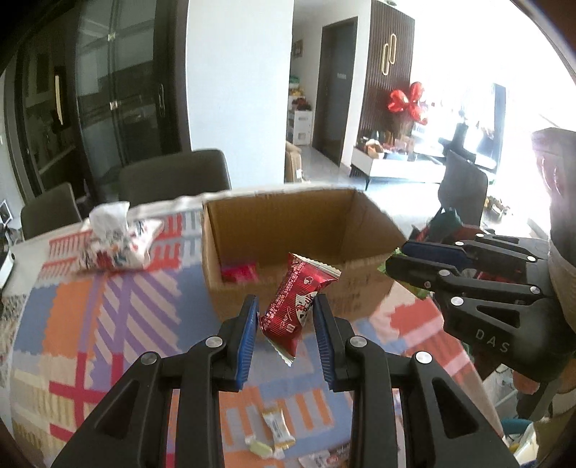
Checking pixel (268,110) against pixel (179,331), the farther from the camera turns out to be pixel (268,110).
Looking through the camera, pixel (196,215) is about 501 mm away.
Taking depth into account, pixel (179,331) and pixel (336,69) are 3389 mm apart.
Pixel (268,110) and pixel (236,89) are 237 mm apart.
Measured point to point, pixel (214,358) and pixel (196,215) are 482 mm apart.
